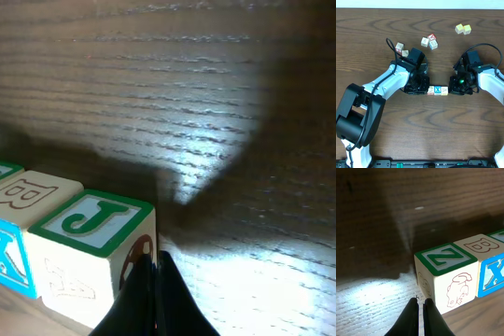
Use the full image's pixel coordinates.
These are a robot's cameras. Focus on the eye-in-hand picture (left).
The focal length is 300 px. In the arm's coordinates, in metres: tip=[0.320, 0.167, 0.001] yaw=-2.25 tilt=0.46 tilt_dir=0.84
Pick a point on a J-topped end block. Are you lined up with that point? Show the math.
J-topped end block: at (86, 244)
Spot straight below the gripper: (165, 251)
Error right in the picture: about -0.013 m
Error up in the picture: about 0.016 m
Picture right, in the arm's axes = (cos(yaw), sin(yaw)) = (cos(-2.25), sin(-2.25)) = (-0.628, -0.778)
Picture up, in the arm's axes = (-sin(yaw), cos(yaw)) = (0.778, -0.628)
Move = error right * picture right + error up * picture up = -0.013 * (-0.628, -0.778) + 0.016 * (0.778, -0.628) = (0.021, 0.000) m
Target = tip + move = (0.320, 0.167) + (0.021, 0.000) = (0.341, 0.167) m
Length of the move = sqrt(0.021^2 + 0.000^2) = 0.021 m
Lined up (within 0.02 m)? 0.021 >= 0.02, so no
